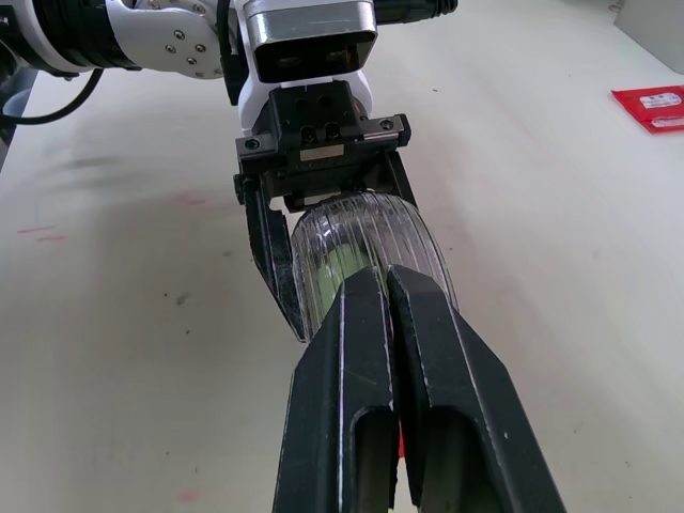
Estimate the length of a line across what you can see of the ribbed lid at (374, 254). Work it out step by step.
Actual span ~ 4.6 cm
Edges: (293, 272), (435, 241)
Span in the image = sqrt((435 - 293)**2 + (272 - 241)**2) = 145 px
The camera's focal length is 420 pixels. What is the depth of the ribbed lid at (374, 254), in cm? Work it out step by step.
Depth = focal length * actual span / span in the image = 420 * 4.6 / 145 = 13.3 cm
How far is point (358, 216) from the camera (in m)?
0.133
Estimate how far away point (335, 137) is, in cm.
16.4
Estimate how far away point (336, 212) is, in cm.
13.5
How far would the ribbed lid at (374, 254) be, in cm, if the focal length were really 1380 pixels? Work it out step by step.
Depth = focal length * actual span / span in the image = 1380 * 4.6 / 145 = 43.8 cm
